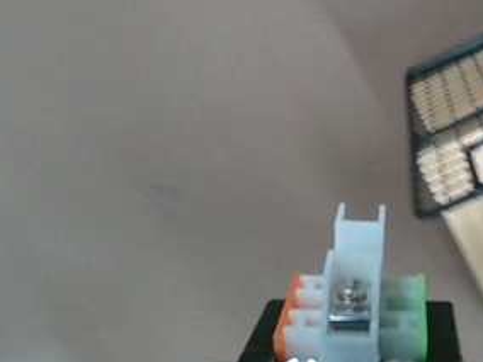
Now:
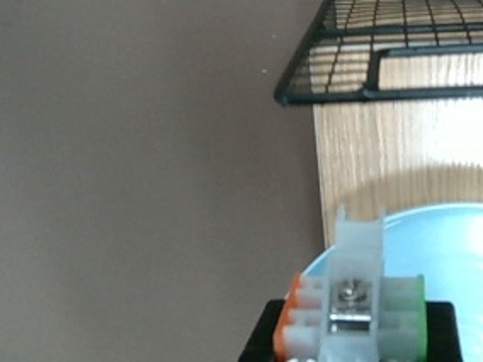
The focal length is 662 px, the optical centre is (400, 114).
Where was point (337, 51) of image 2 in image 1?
[437, 155]
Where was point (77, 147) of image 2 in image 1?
[259, 282]
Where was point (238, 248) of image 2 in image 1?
hidden
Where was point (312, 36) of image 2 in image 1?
[412, 147]
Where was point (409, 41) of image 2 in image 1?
out of view
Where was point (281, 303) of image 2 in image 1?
on the gripper
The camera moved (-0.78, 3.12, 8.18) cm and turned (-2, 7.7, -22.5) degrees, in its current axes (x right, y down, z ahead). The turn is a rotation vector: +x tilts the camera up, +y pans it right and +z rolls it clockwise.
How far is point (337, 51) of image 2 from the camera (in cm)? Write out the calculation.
Match in image 1: (437, 155)
Lens distortion: small
With the camera's turn undone = (437, 155) rotated by (2, -7.7, 22.5) degrees = (336, 126)
Parallax in y = 126 − 51 = 75 px
Pixels from centre = 126 − 114 = 12 px
Depth = (focal length × move down − pixels from centre × move ahead) / parallax = (662 × 3.12 − 12 × 8.18) / 75 = (2065.44 − 98.16) / 75 = 1967.28 / 75 = 26.2 cm
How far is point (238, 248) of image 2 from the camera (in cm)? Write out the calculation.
Match in image 1: hidden, so can't triangulate
Depth by eye ≈ 49.4 cm
